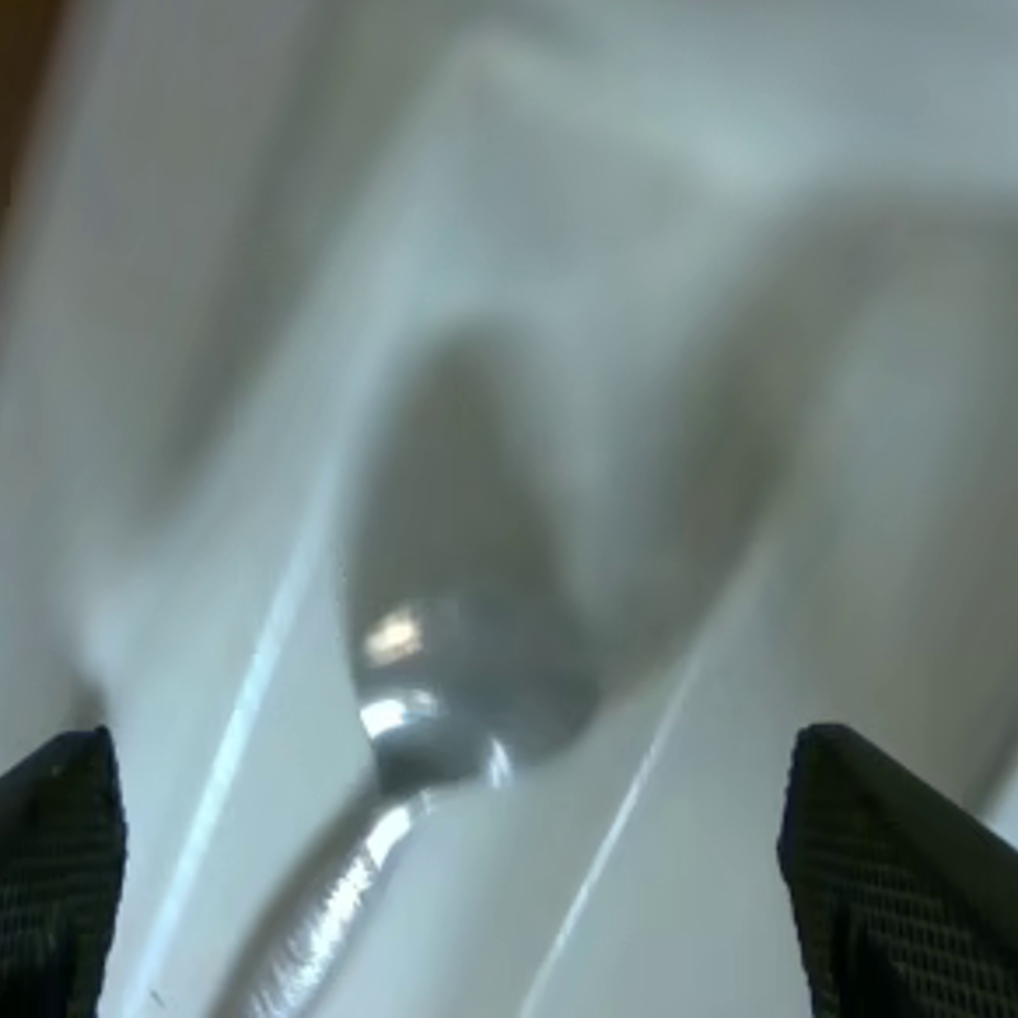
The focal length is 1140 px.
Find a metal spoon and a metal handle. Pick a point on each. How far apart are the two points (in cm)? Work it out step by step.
Metal spoon: at (470, 652), depth ~ 14.7 cm
Metal handle: at (306, 928), depth ~ 15.9 cm
Offset in the image plane ~ 4.7 cm
Depth offset = 15.9 - 14.7 = 1.2 cm
Straight-line distance = sqrt(offset in the image plane**2 + depth offset**2) = sqrt(4.7**2 + 1.2**2) = 4.9 cm
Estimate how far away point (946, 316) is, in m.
0.136
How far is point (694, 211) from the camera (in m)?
0.133
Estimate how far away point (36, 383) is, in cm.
14.1
